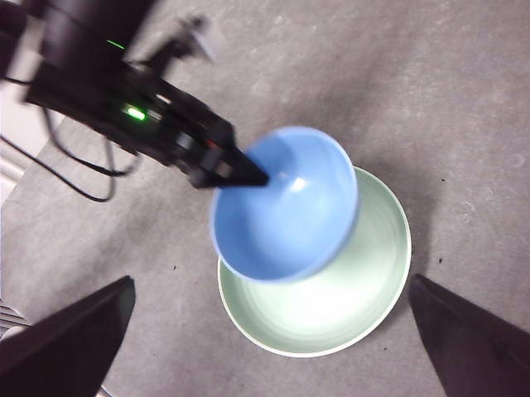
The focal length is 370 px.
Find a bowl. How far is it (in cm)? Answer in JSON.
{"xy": [286, 203], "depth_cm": 35.8}
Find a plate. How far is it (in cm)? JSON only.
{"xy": [331, 307], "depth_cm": 35.1}
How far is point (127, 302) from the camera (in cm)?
11.7
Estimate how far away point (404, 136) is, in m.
0.408
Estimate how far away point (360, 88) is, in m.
0.469
